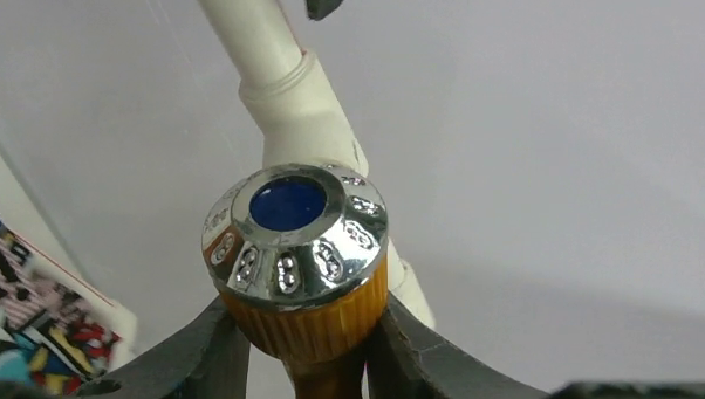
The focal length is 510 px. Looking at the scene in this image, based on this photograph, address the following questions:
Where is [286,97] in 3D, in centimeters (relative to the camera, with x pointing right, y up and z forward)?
(-2.6, 3.9, 19.9)

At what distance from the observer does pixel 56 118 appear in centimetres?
55.7

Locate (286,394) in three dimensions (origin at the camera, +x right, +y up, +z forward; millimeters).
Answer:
(-95, -281, 704)

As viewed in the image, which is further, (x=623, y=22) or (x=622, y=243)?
(x=622, y=243)

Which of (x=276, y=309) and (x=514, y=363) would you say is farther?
(x=514, y=363)

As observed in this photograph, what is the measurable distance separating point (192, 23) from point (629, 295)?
24.14 inches

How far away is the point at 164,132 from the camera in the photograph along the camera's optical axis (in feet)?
1.863

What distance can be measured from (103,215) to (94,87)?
0.510ft

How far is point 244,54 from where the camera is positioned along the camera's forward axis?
0.186 meters

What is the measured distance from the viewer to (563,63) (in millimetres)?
553

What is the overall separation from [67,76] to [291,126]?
0.459 meters

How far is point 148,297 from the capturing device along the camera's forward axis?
641 mm

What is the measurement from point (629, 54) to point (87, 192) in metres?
0.620

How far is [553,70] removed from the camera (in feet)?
1.823

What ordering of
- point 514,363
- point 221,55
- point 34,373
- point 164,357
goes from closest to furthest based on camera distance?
point 164,357, point 34,373, point 221,55, point 514,363

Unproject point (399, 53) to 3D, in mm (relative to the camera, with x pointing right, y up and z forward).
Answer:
(48, 152, 546)

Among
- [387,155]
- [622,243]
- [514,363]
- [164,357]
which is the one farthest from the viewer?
[514,363]

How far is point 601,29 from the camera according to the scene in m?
0.542

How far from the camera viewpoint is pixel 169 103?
0.557 m

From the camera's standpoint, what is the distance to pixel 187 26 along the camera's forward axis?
1.734 ft

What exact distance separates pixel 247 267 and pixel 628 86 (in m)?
0.575

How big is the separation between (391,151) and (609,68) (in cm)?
23.9

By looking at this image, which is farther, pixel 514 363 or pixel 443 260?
pixel 514 363
